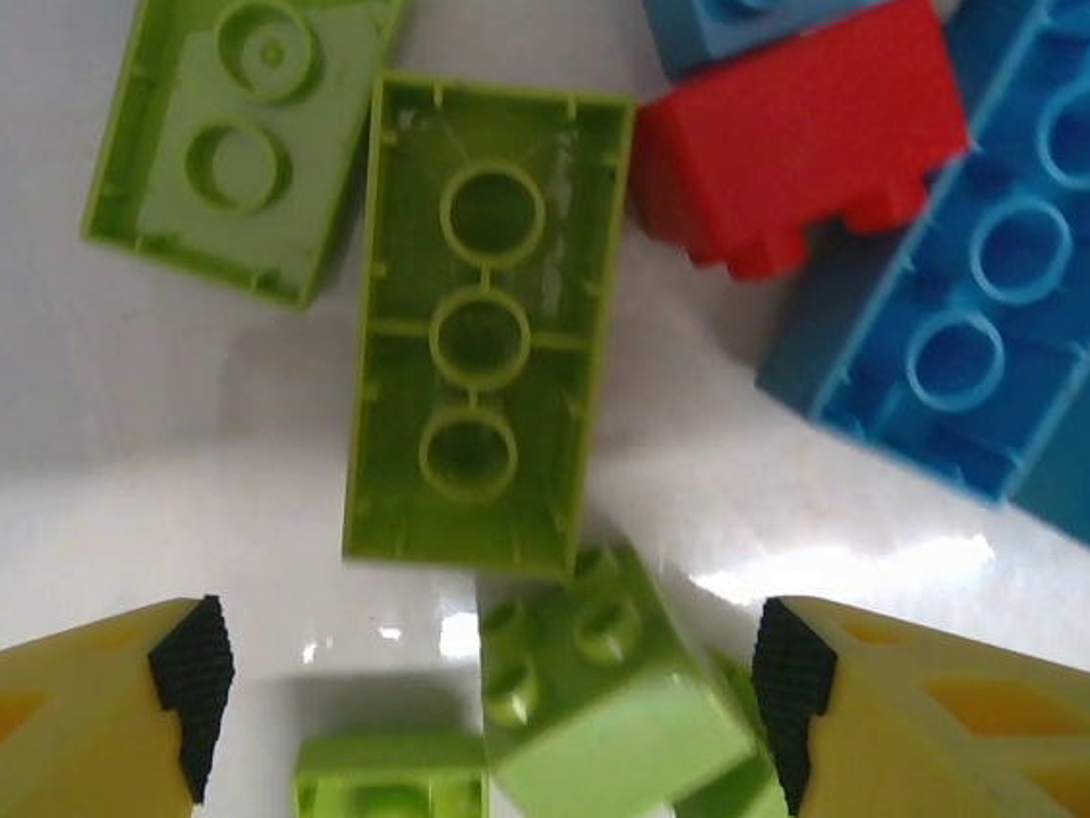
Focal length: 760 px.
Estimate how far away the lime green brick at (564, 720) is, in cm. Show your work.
True span ~ 3.2 cm
Edges: (491, 767), (690, 640)
Span in pixels = sqrt((690 - 491)**2 + (767 - 640)**2) = 236 px
Distance from the camera = focal length * true span / span in pixels = 760 * 3.2 / 236 = 10.3 cm
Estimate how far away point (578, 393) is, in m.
0.101
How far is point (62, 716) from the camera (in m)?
0.064
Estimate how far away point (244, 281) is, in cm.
10.5
